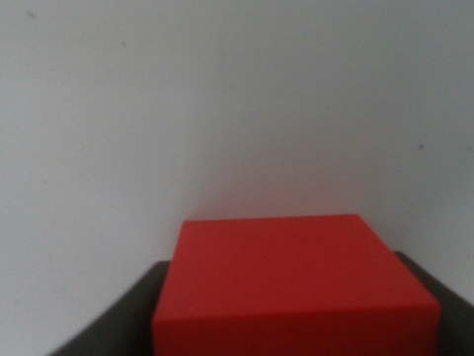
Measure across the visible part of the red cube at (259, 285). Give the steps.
Physical size ≈ 5.5 cm
Edges: (164, 285), (421, 285)
Apparent size = 421 - 164 = 257 px
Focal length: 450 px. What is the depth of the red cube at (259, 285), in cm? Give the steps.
Distance = focal length · physical size / apparent size = 450 · 5.5 / 257 = 9.6 cm
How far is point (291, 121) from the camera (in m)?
0.12
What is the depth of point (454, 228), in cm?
13.1
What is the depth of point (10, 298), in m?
0.12
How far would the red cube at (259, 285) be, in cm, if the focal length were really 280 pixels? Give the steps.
Distance = focal length · physical size / apparent size = 280 · 5.5 / 257 = 6.0 cm
